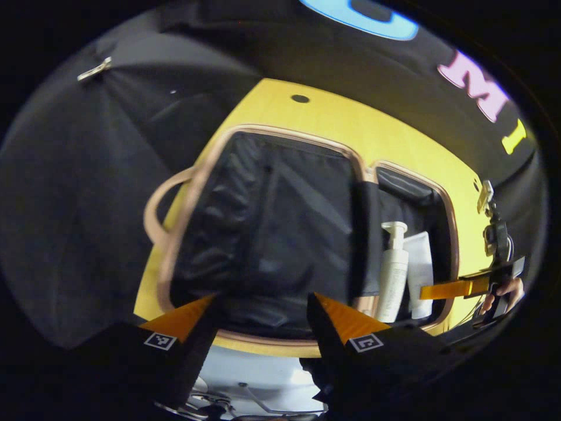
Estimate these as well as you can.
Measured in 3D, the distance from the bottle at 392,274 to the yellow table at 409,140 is fifty centimetres.
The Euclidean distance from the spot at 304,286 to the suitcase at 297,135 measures twenty-three centimetres.
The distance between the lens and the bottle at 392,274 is twenty-two centimetres.
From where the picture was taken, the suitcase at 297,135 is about twenty-six centimetres away.
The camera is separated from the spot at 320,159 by twenty-seven centimetres.
